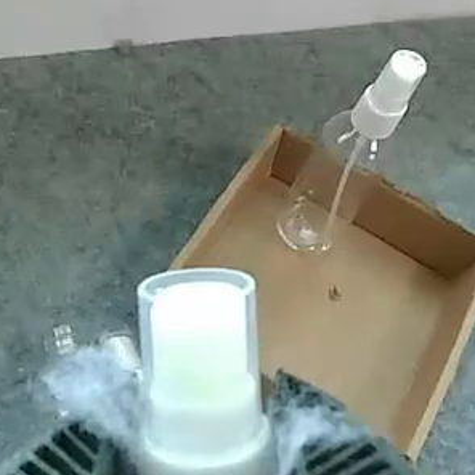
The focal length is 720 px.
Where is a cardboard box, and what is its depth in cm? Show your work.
Location: (366, 318)
Edges: (210, 211), (461, 355)
Size in pixels = sqrt((461 - 210)^2 + (355 - 211)^2) = 289 px
Actual size: about 16.3 cm
Depth = focal length * actual size / size in pixels = 720 * 16.3 / 289 = 40.6 cm
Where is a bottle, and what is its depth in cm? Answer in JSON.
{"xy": [352, 135], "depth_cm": 39.3}
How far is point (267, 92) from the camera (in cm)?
51.7
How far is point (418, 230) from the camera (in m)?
0.44
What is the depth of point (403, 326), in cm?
43.6
